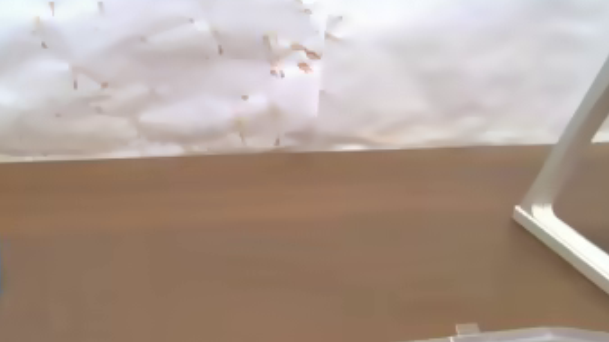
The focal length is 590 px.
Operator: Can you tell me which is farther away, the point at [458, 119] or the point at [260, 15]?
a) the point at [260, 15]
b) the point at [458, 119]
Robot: b
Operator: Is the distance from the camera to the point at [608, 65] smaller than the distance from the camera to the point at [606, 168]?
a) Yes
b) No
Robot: a
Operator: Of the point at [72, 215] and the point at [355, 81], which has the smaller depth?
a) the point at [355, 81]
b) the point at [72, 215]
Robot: b
